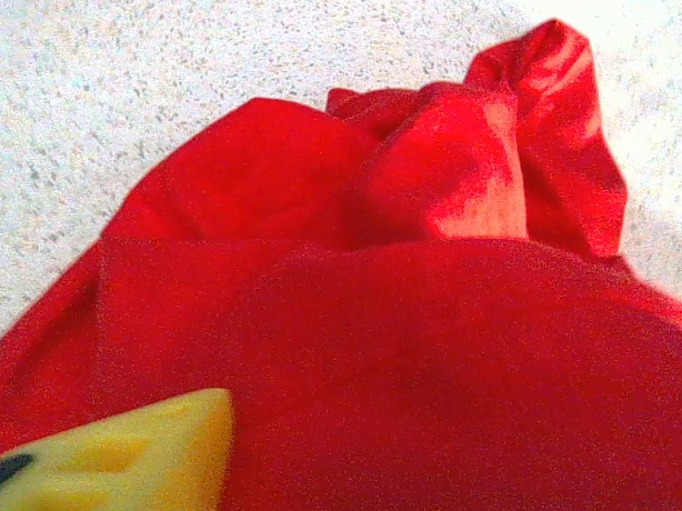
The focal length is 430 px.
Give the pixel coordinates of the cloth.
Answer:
(425, 324)

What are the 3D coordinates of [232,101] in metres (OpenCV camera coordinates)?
(-0.067, -0.095, 0.265)

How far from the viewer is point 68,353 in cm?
18.3

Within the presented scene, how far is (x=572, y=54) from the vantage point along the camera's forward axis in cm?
30.0

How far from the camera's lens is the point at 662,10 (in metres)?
0.383

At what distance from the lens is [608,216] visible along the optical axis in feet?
0.838

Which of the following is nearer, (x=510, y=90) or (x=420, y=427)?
(x=420, y=427)

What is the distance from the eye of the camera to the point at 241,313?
11.2 centimetres

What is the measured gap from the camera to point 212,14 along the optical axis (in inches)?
11.36

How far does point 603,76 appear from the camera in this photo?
13.26 inches

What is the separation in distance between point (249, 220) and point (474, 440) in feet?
0.379

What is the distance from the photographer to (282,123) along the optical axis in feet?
0.570

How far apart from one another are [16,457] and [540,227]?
24.3 cm

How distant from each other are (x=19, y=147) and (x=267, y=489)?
0.242 metres

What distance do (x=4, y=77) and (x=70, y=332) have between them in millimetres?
166

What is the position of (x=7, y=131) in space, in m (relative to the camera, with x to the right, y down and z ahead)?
(-0.182, -0.068, 0.232)

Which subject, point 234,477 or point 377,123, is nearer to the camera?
point 234,477

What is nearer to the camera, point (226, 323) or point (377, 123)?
point (226, 323)
